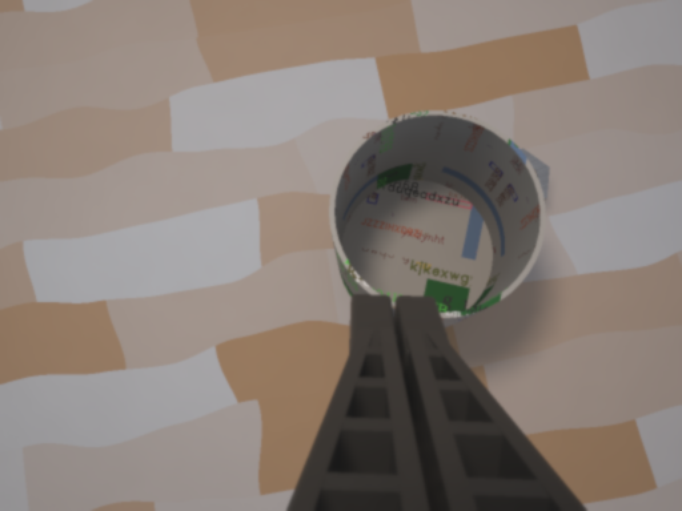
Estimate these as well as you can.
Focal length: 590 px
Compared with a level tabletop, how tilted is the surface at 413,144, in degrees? 89
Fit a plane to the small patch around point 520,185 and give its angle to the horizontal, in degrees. 90
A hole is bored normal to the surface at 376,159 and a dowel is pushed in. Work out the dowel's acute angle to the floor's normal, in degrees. 89
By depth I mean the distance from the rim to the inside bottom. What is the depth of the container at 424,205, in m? 0.084
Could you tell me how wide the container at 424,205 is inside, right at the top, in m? 0.088
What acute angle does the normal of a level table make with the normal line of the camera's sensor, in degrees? 12
